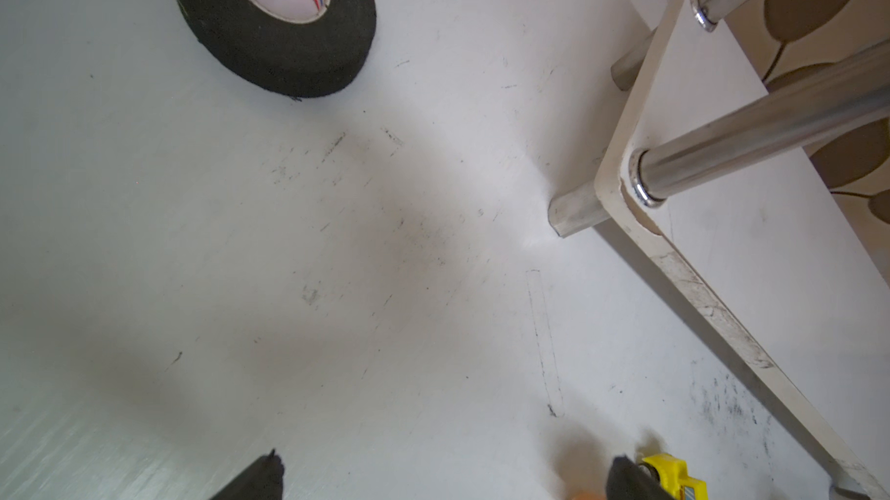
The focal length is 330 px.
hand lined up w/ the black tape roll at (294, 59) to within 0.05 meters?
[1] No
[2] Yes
1
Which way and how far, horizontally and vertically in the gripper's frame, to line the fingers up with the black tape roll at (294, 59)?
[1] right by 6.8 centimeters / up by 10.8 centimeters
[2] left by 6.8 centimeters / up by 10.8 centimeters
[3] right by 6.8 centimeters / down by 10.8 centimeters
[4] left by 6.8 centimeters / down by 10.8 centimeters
2
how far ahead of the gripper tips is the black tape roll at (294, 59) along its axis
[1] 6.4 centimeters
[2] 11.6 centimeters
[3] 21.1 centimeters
2
